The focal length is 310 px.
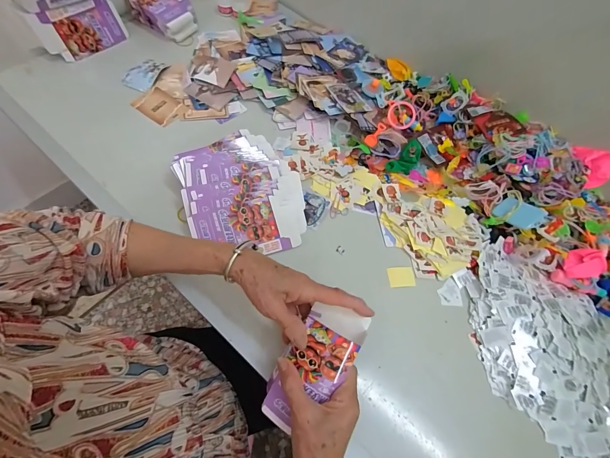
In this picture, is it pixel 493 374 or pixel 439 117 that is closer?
pixel 493 374

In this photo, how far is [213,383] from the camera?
40.9 centimetres

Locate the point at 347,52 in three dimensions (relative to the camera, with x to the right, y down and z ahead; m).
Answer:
(0.094, -0.386, 0.667)

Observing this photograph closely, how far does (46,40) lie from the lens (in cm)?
55.1

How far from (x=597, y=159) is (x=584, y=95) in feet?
0.550

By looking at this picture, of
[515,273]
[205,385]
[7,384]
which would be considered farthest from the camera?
[515,273]

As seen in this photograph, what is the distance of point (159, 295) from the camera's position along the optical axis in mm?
1019

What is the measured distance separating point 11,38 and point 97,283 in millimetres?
650

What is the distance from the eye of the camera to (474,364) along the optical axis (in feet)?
1.350

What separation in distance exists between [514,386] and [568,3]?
0.612 meters

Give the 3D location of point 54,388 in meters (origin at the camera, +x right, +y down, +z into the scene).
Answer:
(-0.155, 0.098, 0.188)

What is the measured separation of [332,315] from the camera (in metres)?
0.351

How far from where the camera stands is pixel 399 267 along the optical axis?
1.532ft

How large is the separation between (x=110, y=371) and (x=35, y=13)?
629 millimetres

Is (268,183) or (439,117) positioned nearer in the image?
(268,183)

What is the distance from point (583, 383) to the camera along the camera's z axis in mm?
393

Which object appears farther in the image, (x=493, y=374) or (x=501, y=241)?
(x=501, y=241)

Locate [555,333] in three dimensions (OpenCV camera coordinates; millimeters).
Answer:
(335, 140, 409)

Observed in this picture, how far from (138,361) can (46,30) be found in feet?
2.044

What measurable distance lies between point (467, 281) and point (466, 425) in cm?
19.0

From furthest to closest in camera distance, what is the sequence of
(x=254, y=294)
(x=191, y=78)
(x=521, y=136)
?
(x=191, y=78) → (x=521, y=136) → (x=254, y=294)

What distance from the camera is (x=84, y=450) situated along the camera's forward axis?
0.624ft

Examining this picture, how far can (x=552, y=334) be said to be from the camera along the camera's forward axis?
16.08 inches
